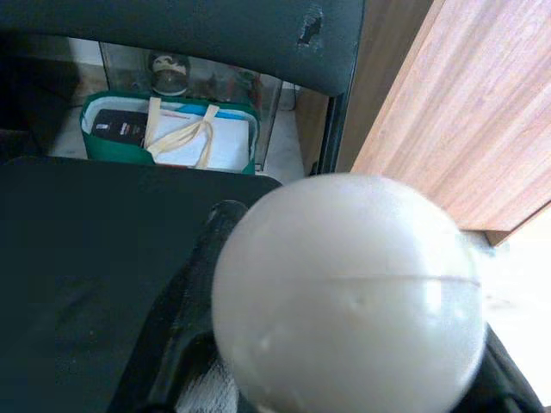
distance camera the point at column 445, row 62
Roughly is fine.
21 in
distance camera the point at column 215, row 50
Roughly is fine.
12 in
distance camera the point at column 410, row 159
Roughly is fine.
27 in
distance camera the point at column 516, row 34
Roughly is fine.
20 in
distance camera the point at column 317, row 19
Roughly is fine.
12 in
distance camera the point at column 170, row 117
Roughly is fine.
30 in
